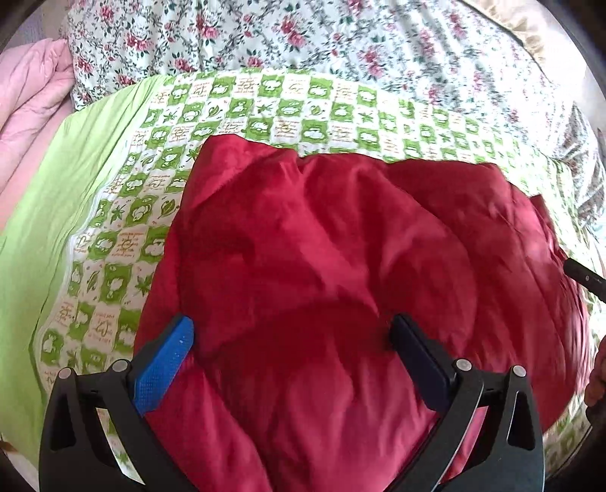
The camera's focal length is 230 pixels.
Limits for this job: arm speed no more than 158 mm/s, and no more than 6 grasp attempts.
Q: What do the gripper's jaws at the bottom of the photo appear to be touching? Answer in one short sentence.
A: They appear to be touching a red, puffy piece of fabric.
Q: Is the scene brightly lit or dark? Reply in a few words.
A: Brightly lit
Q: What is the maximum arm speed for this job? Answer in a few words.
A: 158 mm/s
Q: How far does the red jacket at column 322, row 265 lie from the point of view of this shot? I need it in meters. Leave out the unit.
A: 0.118
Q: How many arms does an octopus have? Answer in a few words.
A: Eight arms
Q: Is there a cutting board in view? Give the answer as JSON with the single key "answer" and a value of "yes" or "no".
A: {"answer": "no"}
